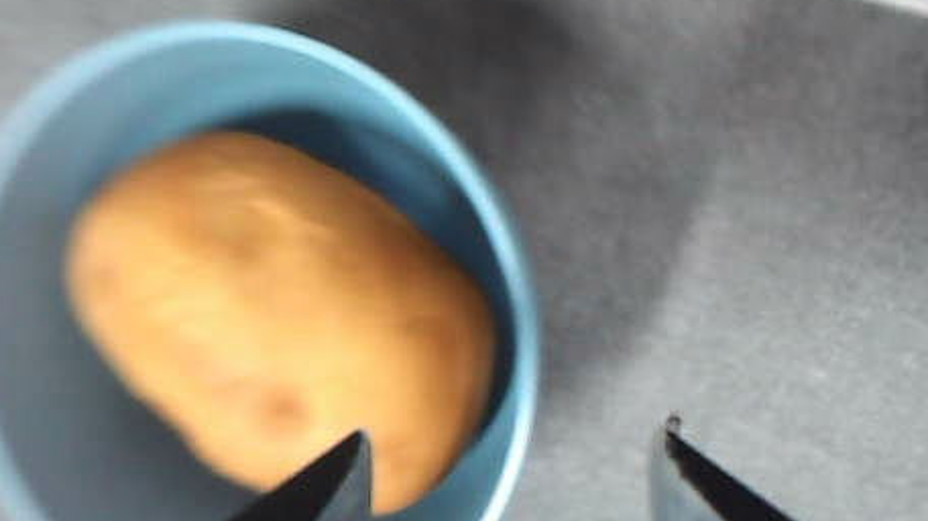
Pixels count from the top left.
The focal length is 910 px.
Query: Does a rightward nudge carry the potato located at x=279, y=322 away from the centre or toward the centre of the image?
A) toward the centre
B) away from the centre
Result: A)
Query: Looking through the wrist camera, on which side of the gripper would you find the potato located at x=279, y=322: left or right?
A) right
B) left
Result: B)
